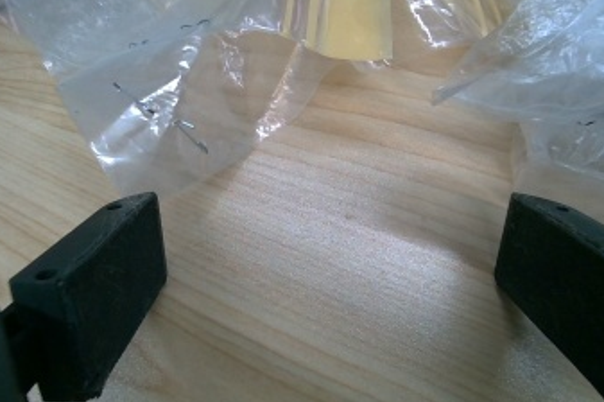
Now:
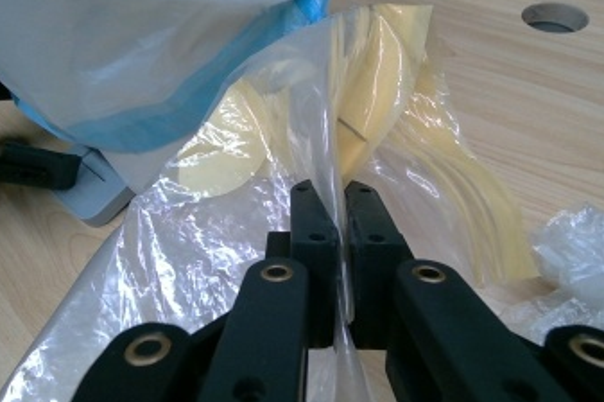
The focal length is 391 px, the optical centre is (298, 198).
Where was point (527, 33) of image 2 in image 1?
out of view
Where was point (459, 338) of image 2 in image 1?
on the gripper
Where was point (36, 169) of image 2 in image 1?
moved
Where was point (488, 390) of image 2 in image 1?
on the gripper
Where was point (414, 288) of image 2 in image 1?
on the gripper
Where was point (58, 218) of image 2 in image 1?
out of view
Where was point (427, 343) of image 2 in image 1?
on the gripper
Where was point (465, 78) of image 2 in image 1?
out of view
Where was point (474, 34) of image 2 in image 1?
out of view
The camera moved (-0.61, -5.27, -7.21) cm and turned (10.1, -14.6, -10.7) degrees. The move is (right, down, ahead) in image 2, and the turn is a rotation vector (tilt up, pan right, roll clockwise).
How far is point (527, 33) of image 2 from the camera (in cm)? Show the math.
Same point in image 1: out of view, so can't triangulate
Depth: about 31.6 cm
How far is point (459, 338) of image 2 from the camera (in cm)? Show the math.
Same point in image 1: it moves with the camera, so can't triangulate
Depth: about 5.5 cm
